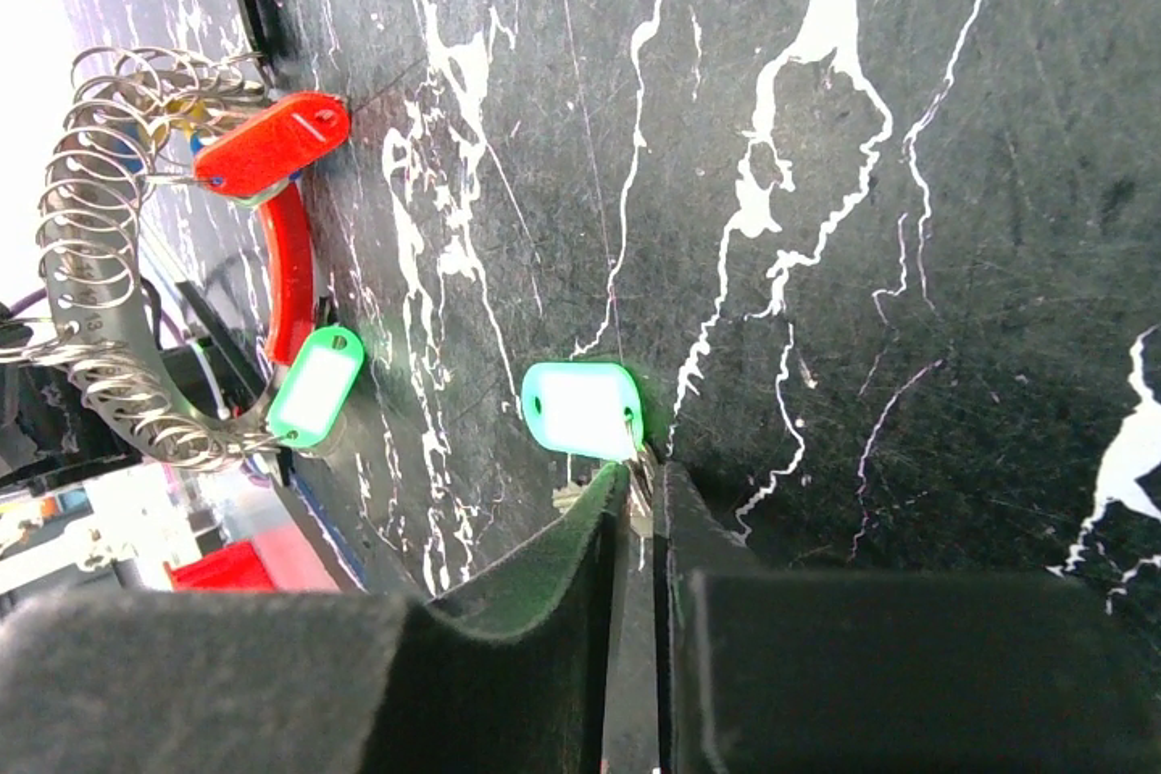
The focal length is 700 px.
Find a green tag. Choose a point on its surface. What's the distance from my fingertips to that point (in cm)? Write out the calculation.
Where the fingertips would meet: pixel (638, 477), depth ≈ 14.9 cm
Green tag: pixel (305, 407), depth ≈ 26.8 cm
Forward = object depth - fingertip depth = 26.8 - 14.9 = 11.9 cm
Right of the fingertips ≈ -13.4 cm
Down from the fingertips ≈ -1.3 cm
Total distance = √(forward² + right² + down²) = √(11.9² + (-13.4)² + (-1.3)²) = 18.0 cm
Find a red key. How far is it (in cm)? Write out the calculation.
Position in the image: (295, 129)
Opposite edges: (207, 186), (340, 103)
Size in pixels = √((340 - 207)² + (186 - 103)²) = 157 px
Real size ≈ 4.8 cm
Depth = focal length · real size / size in pixels = 700 · 4.8 / 157 = 21.4 cm
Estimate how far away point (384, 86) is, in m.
0.193
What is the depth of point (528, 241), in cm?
16.6
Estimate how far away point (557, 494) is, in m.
0.194
